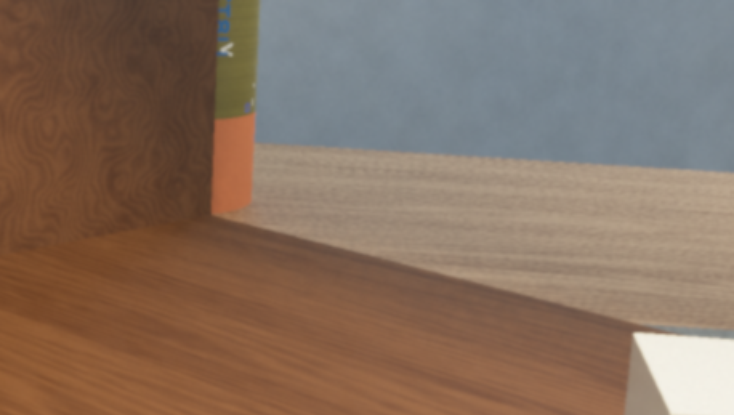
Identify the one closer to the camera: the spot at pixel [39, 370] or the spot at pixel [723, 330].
spot at pixel [39, 370]
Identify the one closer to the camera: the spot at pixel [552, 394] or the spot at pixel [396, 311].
spot at pixel [552, 394]
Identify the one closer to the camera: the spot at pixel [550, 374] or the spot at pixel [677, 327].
spot at pixel [550, 374]
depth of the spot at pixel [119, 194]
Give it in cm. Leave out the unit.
48.3
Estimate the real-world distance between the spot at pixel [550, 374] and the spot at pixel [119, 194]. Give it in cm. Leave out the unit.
19.1
